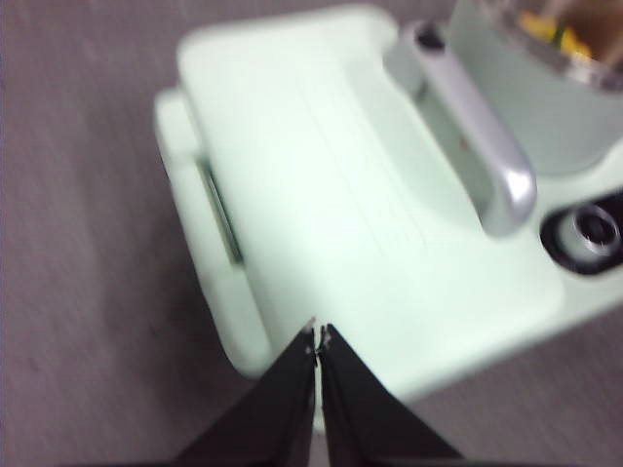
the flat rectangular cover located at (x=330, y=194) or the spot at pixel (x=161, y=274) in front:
the flat rectangular cover located at (x=330, y=194)
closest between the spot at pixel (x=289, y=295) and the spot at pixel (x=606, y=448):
the spot at pixel (x=289, y=295)
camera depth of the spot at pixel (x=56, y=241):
320 millimeters
